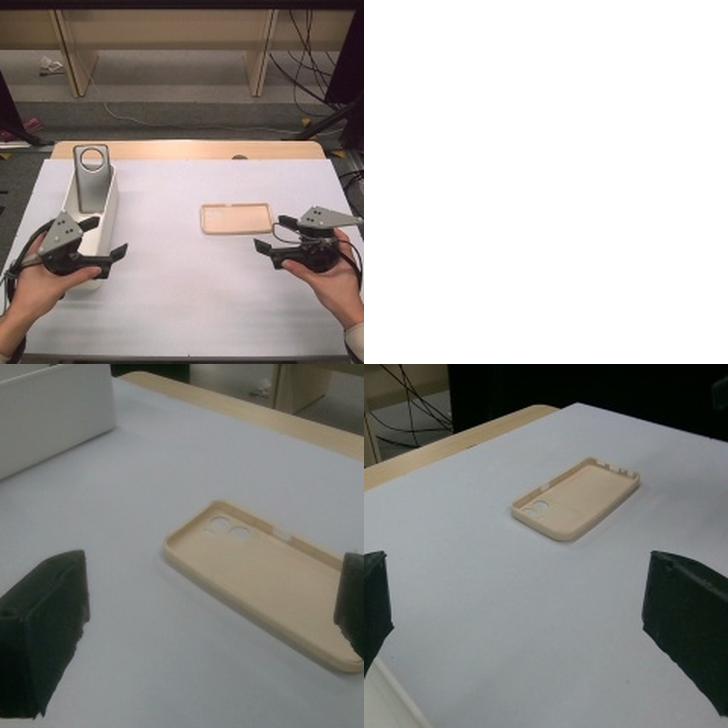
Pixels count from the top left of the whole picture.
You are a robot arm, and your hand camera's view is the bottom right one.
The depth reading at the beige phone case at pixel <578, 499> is forty centimetres.
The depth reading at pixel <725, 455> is fifty-one centimetres.
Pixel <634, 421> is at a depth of sixty centimetres.
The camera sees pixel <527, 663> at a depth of twenty-three centimetres.
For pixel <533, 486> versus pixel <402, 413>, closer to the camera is pixel <533, 486>.
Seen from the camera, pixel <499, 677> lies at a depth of twenty-two centimetres.
